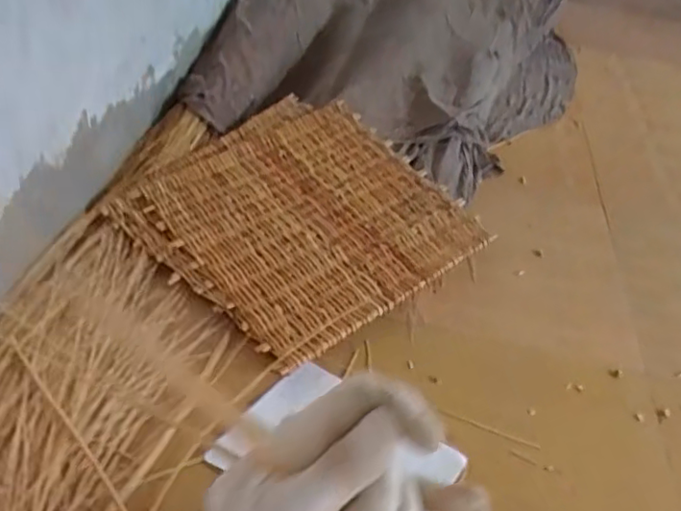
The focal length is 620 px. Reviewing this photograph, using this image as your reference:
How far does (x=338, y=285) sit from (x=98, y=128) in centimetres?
57.5

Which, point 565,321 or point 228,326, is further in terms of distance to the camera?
point 565,321

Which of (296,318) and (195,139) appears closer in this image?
(296,318)

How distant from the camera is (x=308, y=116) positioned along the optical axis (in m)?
1.508

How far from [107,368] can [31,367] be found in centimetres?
11.6

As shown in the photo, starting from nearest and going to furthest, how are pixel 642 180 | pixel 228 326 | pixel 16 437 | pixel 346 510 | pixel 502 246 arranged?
pixel 346 510 → pixel 16 437 → pixel 228 326 → pixel 502 246 → pixel 642 180

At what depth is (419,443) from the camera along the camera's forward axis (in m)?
0.305

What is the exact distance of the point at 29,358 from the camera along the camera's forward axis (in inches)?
39.48

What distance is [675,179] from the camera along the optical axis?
1.720m

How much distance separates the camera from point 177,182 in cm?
136.2

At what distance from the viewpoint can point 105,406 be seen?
1015 mm

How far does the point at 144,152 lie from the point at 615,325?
1.113 meters

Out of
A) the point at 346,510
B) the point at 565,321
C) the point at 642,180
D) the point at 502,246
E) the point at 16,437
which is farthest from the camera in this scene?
the point at 642,180

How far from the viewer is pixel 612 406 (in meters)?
1.150

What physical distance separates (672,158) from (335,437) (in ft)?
5.942

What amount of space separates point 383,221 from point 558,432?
54.2 centimetres

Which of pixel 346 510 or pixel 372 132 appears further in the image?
pixel 372 132

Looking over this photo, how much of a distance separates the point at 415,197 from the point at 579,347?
47.1 centimetres

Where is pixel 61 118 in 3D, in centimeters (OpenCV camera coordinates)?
(-52.0, -25.6, 116.0)

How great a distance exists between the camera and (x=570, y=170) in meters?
1.710

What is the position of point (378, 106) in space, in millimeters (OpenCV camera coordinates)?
(101, -391, 1626)

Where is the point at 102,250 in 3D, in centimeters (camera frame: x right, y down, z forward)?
(-47.6, -1.1, 124.1)

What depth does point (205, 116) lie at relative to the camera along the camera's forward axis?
1535 millimetres
